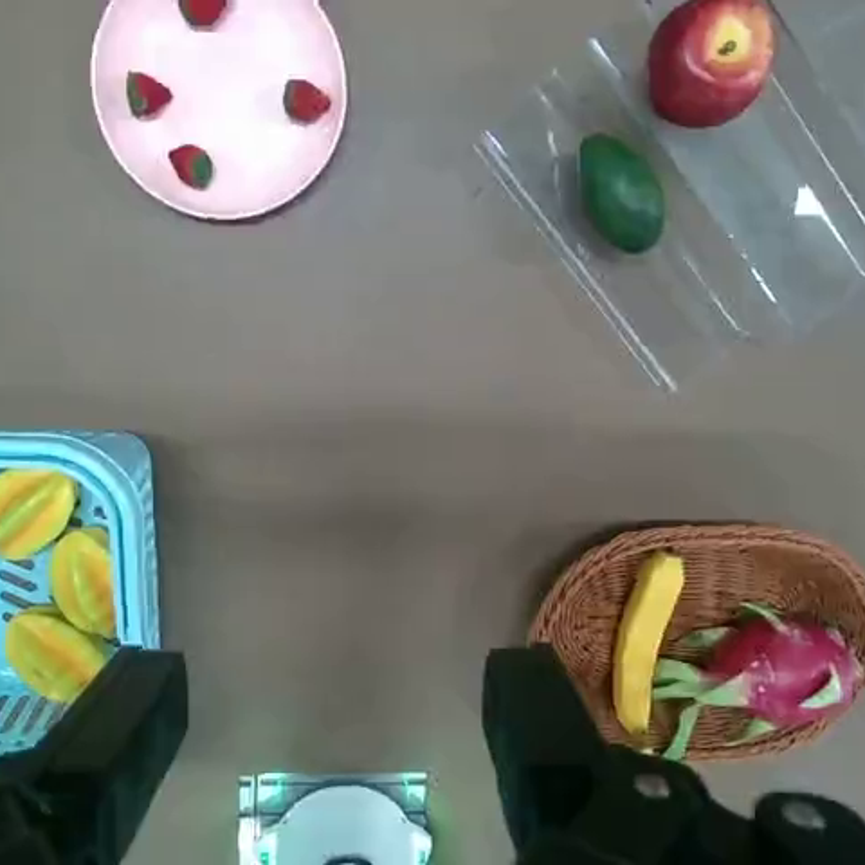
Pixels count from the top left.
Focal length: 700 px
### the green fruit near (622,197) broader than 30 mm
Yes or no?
Yes

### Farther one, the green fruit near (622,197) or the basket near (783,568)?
The basket is more distant.

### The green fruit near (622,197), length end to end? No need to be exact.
Approximately 9 cm.

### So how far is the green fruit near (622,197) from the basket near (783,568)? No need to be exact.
Best guess: 41 cm.

